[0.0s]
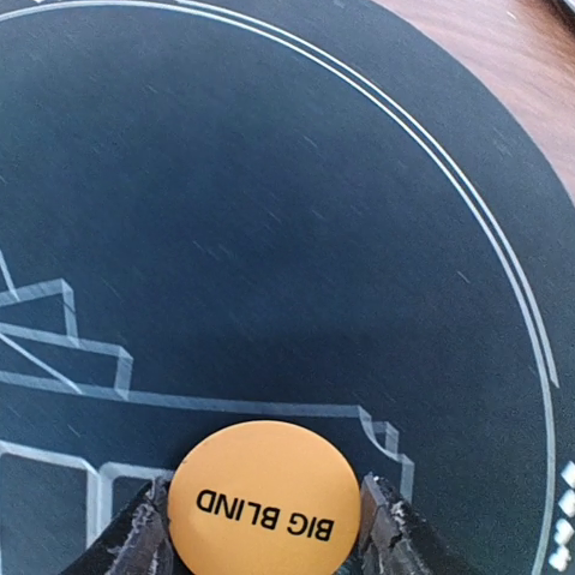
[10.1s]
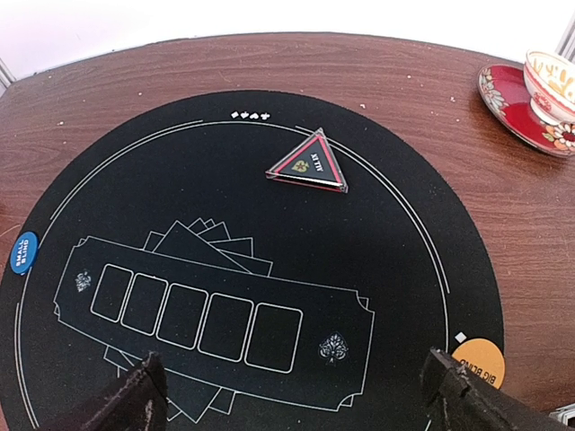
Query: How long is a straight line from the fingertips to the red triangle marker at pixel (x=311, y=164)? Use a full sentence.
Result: The red triangle marker at pixel (x=311, y=164) is located 194 mm from the end effector's fingertips.
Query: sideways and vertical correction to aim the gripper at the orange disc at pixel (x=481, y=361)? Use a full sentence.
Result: The sideways and vertical offset from the gripper's axis to the orange disc at pixel (x=481, y=361) is 133 mm right and 79 mm down.
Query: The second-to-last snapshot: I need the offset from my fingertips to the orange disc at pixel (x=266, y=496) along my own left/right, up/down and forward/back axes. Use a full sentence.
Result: The displacement from the fingertips to the orange disc at pixel (x=266, y=496) in the end-effector frame is 0 mm left, 6 mm up and 2 mm back.
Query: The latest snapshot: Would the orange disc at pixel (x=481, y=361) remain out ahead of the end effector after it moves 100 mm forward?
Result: no
